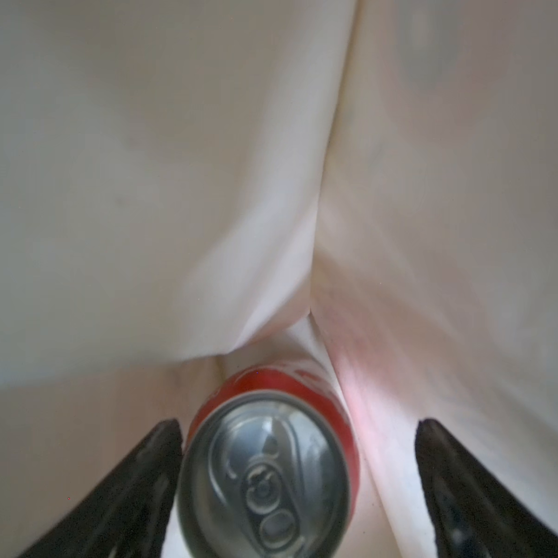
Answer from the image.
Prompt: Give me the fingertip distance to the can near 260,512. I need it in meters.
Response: 0.023 m

